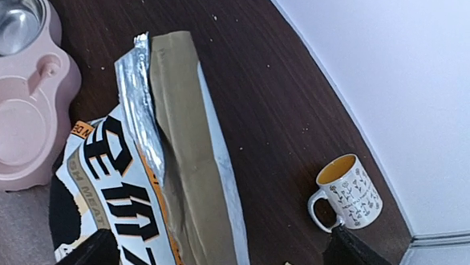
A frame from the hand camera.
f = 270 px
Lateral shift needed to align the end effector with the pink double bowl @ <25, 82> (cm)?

24.8cm to the left.

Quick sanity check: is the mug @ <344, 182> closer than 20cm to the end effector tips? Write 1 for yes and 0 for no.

0

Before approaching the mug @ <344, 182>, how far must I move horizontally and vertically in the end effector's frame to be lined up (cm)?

20.8cm to the right, then 19.9cm down.

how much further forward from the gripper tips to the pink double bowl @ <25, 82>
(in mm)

Roughly 210mm.

